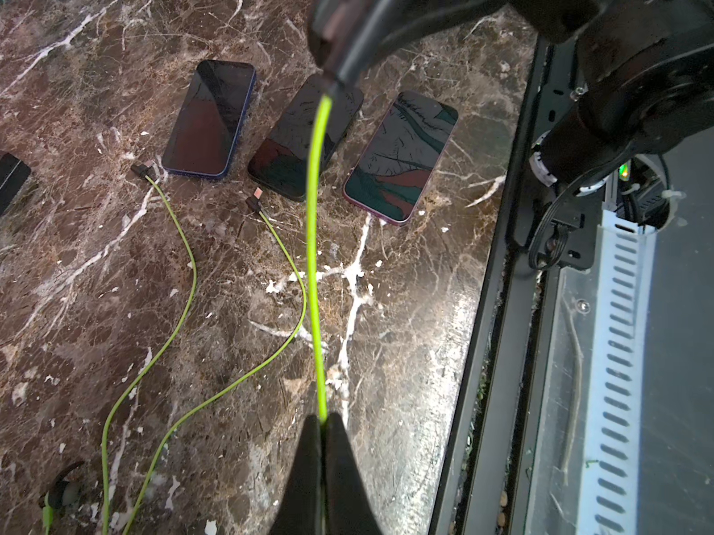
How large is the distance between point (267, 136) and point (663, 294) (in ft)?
1.303

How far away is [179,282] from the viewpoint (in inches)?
10.18

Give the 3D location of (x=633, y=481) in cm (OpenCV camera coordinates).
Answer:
(19.6, 14.4, 24.5)

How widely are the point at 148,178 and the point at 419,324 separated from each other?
297 millimetres

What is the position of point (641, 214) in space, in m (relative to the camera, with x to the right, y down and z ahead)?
(0.270, -0.048, 0.320)

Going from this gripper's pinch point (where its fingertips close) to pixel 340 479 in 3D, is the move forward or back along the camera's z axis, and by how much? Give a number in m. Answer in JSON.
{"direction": "back", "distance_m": 0.027}

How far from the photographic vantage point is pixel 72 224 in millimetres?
266

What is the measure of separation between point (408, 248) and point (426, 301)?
4.9 centimetres

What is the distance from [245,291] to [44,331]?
17.5cm

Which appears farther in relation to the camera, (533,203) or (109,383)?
(533,203)

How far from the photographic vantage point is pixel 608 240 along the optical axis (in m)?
0.307

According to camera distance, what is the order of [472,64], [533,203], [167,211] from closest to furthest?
[167,211], [533,203], [472,64]

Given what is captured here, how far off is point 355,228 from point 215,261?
0.136m

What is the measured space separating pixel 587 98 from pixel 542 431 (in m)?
0.248

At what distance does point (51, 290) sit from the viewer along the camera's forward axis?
0.245 meters

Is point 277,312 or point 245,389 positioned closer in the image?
point 245,389

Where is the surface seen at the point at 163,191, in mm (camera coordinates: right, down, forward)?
(-199, -73, 286)

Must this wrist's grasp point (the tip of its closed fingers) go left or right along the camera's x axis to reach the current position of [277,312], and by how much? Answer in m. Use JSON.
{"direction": "left", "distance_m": 0.060}

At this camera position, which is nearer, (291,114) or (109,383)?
(109,383)

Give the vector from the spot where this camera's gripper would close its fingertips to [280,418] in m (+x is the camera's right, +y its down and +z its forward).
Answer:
(-0.051, 0.063, 0.137)

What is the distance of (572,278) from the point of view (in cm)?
29.2

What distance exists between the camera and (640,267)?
0.301 metres

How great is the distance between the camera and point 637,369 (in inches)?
10.67

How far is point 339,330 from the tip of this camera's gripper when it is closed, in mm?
163

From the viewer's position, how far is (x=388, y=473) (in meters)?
0.230

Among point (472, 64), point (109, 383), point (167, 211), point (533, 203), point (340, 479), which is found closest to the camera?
point (340, 479)

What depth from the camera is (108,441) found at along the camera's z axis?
21.5 centimetres
